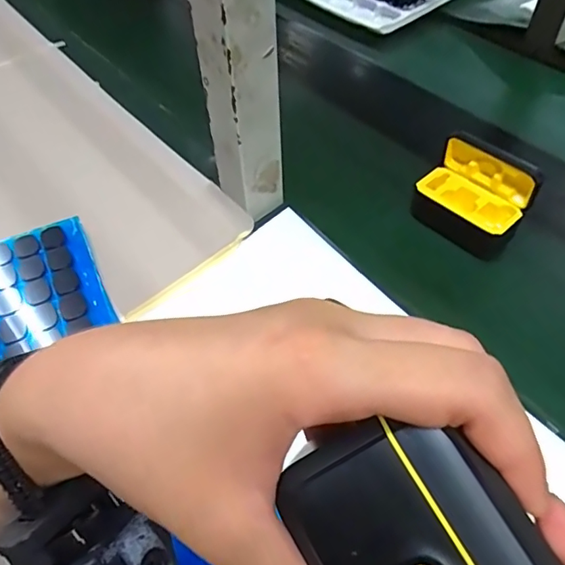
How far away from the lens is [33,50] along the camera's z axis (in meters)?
0.67

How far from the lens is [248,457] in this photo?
116mm

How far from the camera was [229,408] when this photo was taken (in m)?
0.11

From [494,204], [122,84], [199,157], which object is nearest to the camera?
[494,204]

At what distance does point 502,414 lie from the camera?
10.7 cm

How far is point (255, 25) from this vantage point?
0.32 meters

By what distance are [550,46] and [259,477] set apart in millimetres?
691

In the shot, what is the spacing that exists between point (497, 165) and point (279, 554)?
1.257ft

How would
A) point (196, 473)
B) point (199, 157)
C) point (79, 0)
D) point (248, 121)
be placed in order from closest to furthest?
point (196, 473), point (248, 121), point (199, 157), point (79, 0)

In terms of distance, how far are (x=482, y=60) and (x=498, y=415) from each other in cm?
67.3

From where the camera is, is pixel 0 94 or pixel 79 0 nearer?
pixel 0 94

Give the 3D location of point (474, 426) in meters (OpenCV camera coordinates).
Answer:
(0.041, 0.031, 0.109)

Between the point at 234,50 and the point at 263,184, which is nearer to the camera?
the point at 234,50

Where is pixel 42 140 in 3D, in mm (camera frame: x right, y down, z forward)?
(-339, -201, 722)

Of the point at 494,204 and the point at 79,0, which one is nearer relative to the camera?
the point at 494,204

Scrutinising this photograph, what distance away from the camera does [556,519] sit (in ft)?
0.40

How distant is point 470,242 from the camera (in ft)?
1.42

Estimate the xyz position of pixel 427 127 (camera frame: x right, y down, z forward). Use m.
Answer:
(0.183, -0.196, 0.646)

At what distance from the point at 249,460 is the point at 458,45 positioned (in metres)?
0.69

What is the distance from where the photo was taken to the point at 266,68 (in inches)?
13.67

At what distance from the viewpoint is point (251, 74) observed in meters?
0.34

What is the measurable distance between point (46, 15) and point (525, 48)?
2.500 ft
